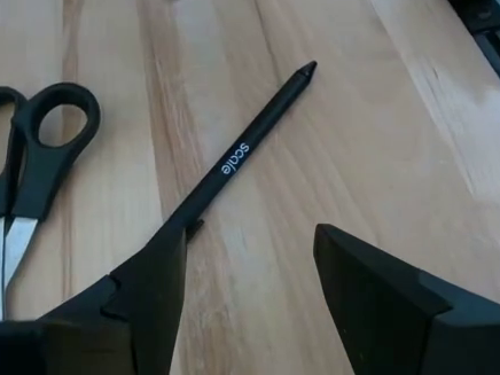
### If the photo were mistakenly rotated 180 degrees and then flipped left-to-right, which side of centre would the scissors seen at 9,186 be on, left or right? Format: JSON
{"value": "left"}

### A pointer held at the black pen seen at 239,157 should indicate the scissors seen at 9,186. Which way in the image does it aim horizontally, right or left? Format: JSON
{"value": "left"}

